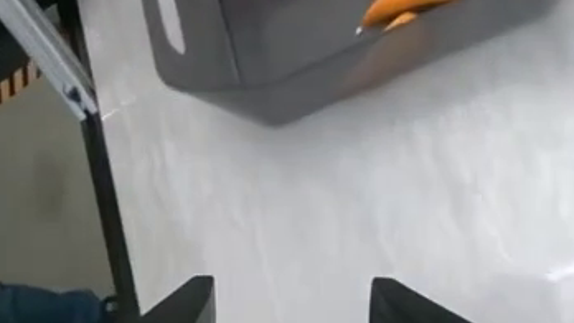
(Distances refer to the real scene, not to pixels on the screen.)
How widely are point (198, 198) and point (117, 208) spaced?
0.205 ft

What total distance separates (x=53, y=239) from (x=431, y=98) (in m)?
1.156

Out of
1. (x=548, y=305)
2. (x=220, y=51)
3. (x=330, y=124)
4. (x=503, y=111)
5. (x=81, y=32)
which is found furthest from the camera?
(x=81, y=32)

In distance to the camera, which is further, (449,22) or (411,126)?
(411,126)

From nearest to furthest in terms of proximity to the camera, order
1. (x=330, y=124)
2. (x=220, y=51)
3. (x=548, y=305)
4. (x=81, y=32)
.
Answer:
(x=548, y=305) < (x=330, y=124) < (x=220, y=51) < (x=81, y=32)

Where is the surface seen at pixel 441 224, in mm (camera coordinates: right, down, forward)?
(75, 32, 267)

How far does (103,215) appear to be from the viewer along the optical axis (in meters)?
0.349

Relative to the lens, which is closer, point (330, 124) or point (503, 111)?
point (503, 111)

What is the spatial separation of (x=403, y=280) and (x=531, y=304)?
57 millimetres

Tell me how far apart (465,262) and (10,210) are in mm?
1316

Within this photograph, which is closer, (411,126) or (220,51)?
(411,126)

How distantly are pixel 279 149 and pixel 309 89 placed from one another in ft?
0.160

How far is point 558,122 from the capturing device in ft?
0.849

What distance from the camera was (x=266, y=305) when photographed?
0.952ft

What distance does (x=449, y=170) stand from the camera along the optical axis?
27.2cm

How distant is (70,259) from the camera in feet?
3.918

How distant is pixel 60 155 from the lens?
128.1 centimetres

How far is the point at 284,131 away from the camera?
312mm

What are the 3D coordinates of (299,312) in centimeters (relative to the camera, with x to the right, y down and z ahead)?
(0.6, 8.1, 28.3)

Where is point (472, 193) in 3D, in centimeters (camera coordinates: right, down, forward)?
(8.9, 1.6, 26.5)

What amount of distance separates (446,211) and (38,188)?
1233 millimetres

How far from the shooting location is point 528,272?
24.8cm

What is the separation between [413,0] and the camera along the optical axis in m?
0.287
